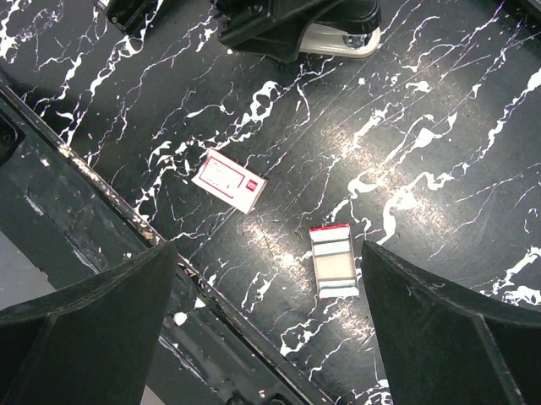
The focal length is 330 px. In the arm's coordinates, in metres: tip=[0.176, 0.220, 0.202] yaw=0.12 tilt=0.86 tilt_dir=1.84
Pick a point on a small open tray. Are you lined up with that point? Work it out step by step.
Small open tray: at (331, 263)
Going straight down, the gripper lands at: (302, 223)
Gap right in the picture ≈ 0.029 m
Gap up in the picture ≈ -0.040 m
Picture right, in the arm's axes = (cos(yaw), sin(yaw)) = (cos(0.12), sin(0.12)) = (0.993, 0.120)
Picture up, in the arm's axes = (-sin(yaw), cos(yaw)) = (-0.120, 0.993)
Move = gap right × picture right + gap up × picture up = 0.029 × (0.993, 0.120) + (-0.040) × (-0.120, 0.993) = (0.034, -0.036) m
Target = tip + move = (0.176, 0.220) + (0.034, -0.036) = (0.210, 0.184) m
Distance to move = √(0.034² + (-0.036)²) = 0.050 m
Lined up (within 0.02 m)? 0.050 ≥ 0.02, so no
